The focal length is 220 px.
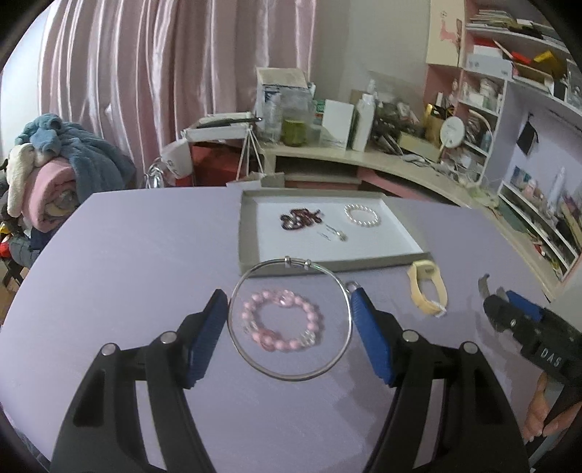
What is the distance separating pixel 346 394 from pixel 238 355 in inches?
4.60

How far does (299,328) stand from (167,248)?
231 mm

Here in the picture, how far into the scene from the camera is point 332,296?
27.3 cm

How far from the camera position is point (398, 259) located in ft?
1.010

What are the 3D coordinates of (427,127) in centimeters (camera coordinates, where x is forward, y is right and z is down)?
(95.8, 76.0, -61.5)

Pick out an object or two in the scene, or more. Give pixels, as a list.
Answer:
- pink bead bracelet (282, 320)

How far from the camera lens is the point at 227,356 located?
0.657 feet

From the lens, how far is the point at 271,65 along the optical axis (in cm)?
82.6

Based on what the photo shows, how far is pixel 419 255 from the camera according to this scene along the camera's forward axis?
31.3 centimetres

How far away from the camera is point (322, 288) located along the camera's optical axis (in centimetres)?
28.2

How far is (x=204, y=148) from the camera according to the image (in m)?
0.793

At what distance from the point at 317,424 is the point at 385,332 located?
154mm

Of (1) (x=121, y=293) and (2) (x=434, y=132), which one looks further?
(2) (x=434, y=132)

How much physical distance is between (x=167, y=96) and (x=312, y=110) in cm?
66.4

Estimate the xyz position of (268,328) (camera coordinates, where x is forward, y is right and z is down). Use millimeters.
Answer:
(231, -24, 100)

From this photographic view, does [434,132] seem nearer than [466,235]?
No

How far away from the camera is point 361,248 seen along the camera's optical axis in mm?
348

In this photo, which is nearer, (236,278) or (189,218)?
(236,278)
